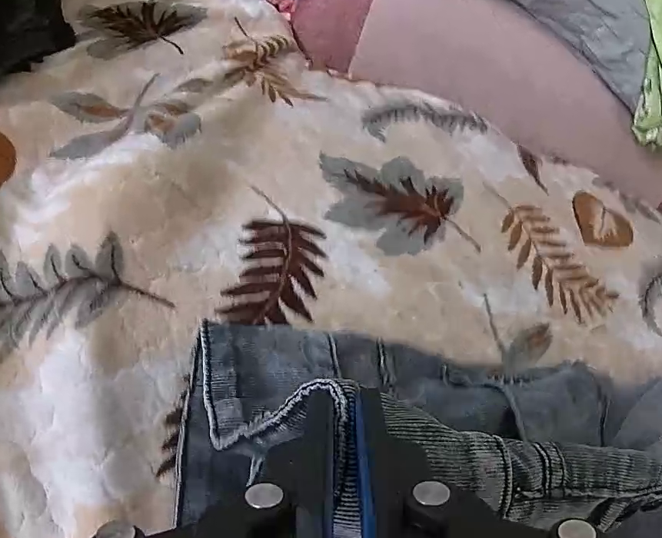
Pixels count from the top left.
estimated depth of the spot at (394, 277)	349 mm
depth at the spot at (236, 263)	303 mm
the spot at (488, 332) depth (from camera)	349 mm
